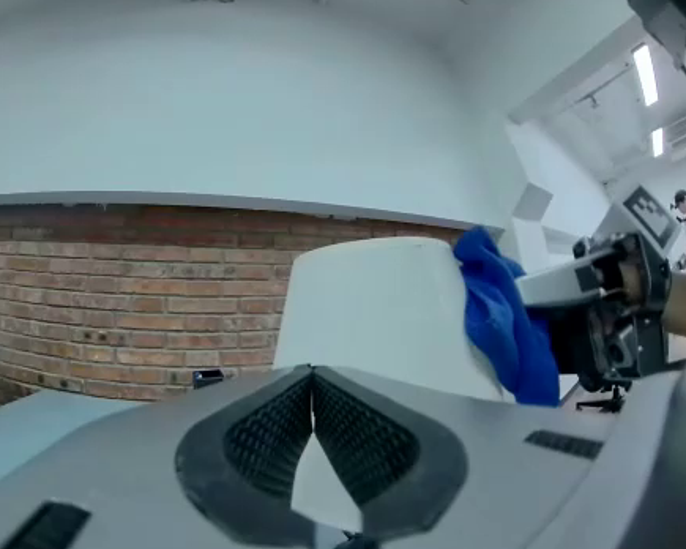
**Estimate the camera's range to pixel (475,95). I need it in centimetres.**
138.4 cm

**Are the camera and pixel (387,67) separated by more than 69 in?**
no

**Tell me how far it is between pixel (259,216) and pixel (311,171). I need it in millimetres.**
266 mm

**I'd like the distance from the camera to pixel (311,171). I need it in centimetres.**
82.6 cm

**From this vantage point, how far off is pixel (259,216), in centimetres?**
85.4 cm

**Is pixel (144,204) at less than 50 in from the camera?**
yes

